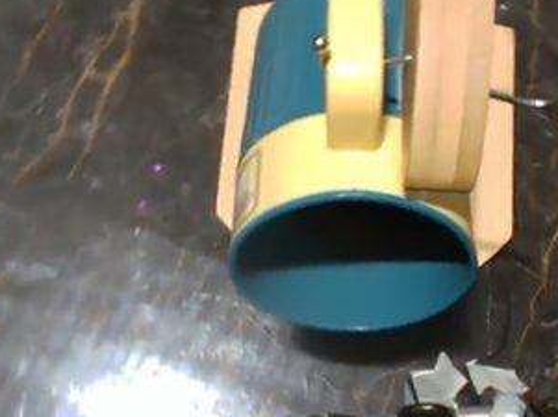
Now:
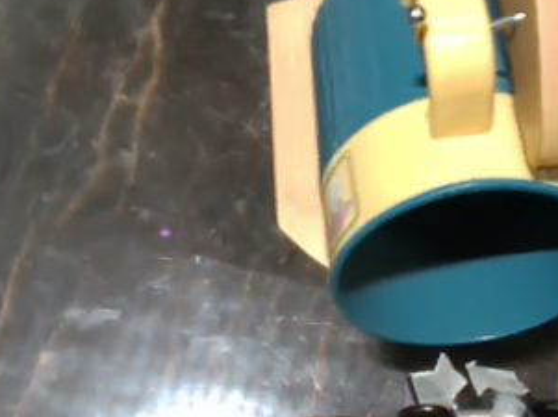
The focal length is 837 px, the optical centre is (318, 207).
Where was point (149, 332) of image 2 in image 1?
[82, 293]
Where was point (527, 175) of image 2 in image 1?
[401, 193]
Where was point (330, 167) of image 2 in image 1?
[244, 161]
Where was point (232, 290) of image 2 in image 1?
[165, 264]
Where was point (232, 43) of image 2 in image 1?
[203, 37]
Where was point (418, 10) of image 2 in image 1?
[322, 39]
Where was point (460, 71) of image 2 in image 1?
[353, 95]
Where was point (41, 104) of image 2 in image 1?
[15, 69]
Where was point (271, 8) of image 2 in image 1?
[243, 10]
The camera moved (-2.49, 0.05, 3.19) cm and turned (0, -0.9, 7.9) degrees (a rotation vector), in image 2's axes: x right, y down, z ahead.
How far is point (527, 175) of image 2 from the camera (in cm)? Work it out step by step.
Same point in image 1: (401, 193)
Lens distortion: small
Corrected for the turn = (401, 193) rotated by (0, 0.9, -7.9) degrees = (412, 181)
Parallax in x = 412 - 527 = -115 px
Pixels from centre = 412 - 318 = 94 px
Depth = (focal length · move right - pixels from centre · move ahead) / parallax = (837 · (-2.49) - 94 · 3.19) / (-115) = (-2084.13 - 299.86) / (-115) = -2383.99 / (-115) = 20.7 cm
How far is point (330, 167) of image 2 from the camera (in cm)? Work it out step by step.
Same point in image 1: (244, 161)
Lens distortion: small
Corrected for the turn = (244, 161) rotated by (0, 0.9, -7.9) degrees = (252, 171)
Parallax in x = 252 - 330 = -78 px
Pixels from centre = 252 - 318 = -66 px
Depth = (focal length · move right - pixels from centre · move ahead) / parallax = (837 · (-2.49) - (-66) · 3.19) / (-78) = (-2084.13 - (-210.54)) / (-78) = -1873.59 / (-78) = 24.0 cm
